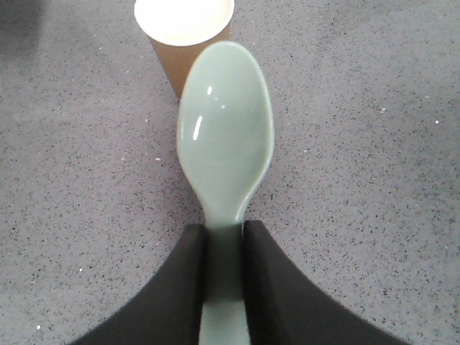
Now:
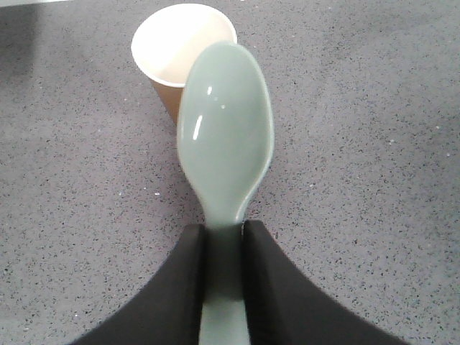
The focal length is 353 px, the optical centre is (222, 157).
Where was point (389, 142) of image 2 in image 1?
[381, 111]
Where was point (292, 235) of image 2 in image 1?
[287, 196]
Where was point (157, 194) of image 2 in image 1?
[157, 159]
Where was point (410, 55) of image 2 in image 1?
[402, 30]
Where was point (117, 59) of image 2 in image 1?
[120, 34]
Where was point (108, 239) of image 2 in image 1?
[112, 200]
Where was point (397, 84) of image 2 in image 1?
[389, 57]
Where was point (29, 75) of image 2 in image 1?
[35, 49]
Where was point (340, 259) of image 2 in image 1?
[331, 217]
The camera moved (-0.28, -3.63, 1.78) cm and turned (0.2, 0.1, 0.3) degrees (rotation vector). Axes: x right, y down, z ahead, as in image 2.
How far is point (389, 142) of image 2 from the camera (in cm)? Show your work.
Same point in image 1: (381, 111)
Lens distortion: small
Without the rotation = (381, 111) rotated by (-0.2, -0.1, -0.3) degrees = (380, 111)
Disparity in y = 111 - 142 = -31 px
Pixels from centre = 111 - 157 = -46 px
Depth = (focal length × move down - pixels from centre × move ahead) / disparity = (353 × (-3.63) - (-46) × 1.78) / (-31) = (-1281.39 - (-81.88)) / (-31) = -1199.51 / (-31) = 38.7 cm
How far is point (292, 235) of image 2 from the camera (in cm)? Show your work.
Same point in image 1: (287, 196)
Lens distortion: small
Without the rotation = (287, 196) rotated by (-0.2, -0.1, -0.3) degrees = (287, 197)
Disparity in y = 197 - 235 = -38 px
Pixels from centre = 197 - 157 = 40 px
Depth = (focal length × move down - pixels from centre × move ahead) / disparity = (353 × (-3.63) - 40 × 1.78) / (-38) = (-1281.39 - 71.2) / (-38) = -1352.59 / (-38) = 35.6 cm
